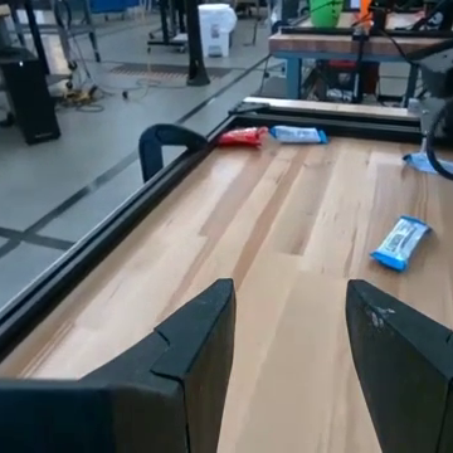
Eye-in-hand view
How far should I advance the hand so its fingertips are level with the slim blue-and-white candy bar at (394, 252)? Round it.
Approximately 0.26 m.
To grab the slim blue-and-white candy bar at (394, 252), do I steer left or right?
Right.
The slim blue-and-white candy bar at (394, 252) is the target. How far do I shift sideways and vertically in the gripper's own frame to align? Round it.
Right 0.12 m and down 0.10 m.
